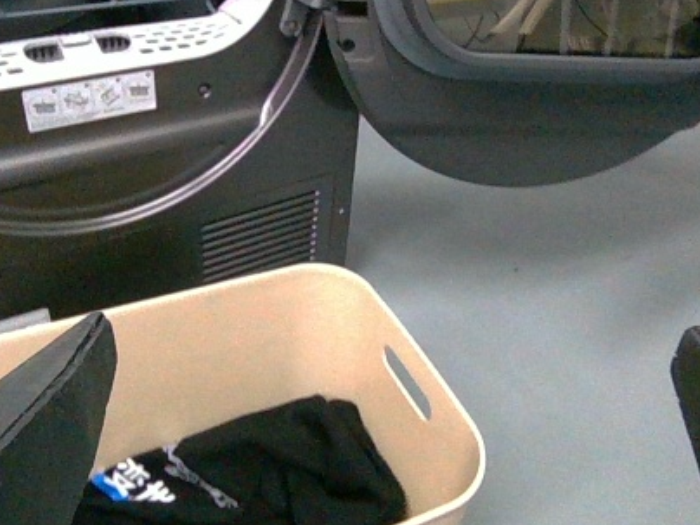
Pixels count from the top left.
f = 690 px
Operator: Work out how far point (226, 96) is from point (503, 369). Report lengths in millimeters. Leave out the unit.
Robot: 445
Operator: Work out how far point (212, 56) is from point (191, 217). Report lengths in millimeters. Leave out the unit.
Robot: 164
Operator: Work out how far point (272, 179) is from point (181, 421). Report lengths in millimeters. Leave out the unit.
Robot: 263
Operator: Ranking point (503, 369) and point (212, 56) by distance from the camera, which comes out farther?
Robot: point (503, 369)
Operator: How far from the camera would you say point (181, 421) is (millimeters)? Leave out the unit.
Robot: 613
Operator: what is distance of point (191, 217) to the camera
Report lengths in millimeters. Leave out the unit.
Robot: 700
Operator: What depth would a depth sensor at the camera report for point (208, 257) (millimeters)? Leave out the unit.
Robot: 727
